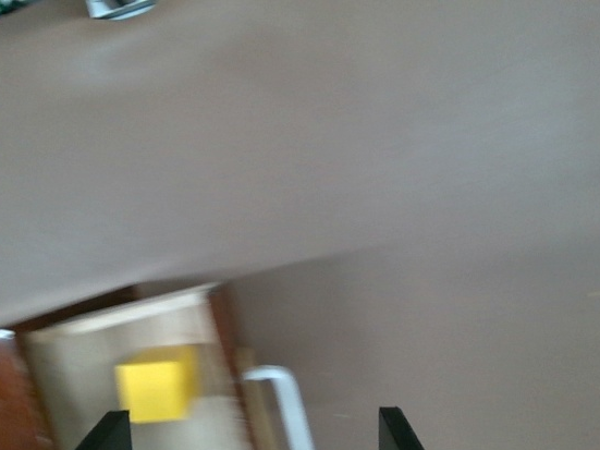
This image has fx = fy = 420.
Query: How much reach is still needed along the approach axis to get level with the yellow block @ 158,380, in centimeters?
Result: approximately 18 cm
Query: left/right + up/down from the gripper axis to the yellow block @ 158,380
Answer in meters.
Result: left by 0.09 m, then down by 0.06 m
